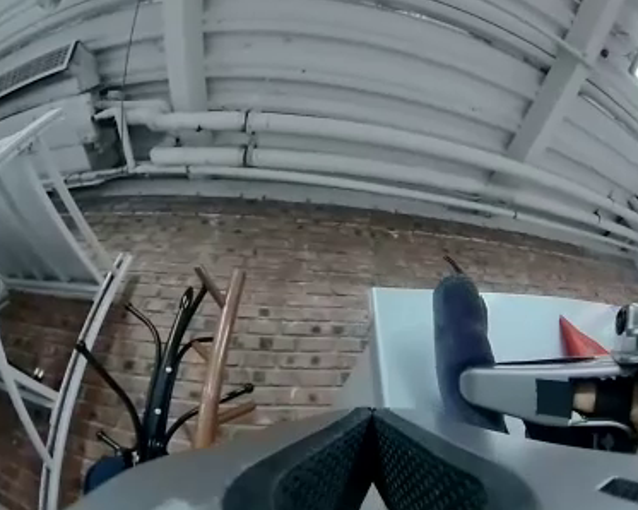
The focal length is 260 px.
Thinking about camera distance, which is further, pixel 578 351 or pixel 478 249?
pixel 478 249

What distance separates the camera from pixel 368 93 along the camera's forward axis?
4.241ft

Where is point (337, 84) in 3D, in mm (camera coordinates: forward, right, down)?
(1275, 72, -906)

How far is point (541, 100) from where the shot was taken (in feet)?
3.468

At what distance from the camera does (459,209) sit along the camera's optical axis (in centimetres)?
146.4

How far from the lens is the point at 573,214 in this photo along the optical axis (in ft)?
4.009

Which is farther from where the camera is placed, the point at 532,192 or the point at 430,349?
the point at 532,192

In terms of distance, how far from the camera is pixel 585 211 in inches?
48.74

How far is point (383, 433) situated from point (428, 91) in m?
1.609

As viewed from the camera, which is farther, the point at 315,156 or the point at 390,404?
the point at 315,156

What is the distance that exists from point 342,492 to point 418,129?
1.671 m

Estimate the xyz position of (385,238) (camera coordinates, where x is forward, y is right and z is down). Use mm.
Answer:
(1243, 323, -83)

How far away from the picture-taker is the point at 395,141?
107.9 centimetres

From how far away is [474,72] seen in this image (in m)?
1.114

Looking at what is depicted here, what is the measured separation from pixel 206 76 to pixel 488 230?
6.041ft

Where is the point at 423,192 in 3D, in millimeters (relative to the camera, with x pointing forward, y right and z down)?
(1251, 524, -331)

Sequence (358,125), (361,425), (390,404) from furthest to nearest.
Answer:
(358,125), (390,404), (361,425)

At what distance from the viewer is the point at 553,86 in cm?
95.9

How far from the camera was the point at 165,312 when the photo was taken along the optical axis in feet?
2.941

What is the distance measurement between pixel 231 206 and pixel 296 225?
1.184ft

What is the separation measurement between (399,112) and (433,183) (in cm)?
49.2

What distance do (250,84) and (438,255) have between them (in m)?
1.337

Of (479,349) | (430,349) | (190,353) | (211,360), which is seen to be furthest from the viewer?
(190,353)
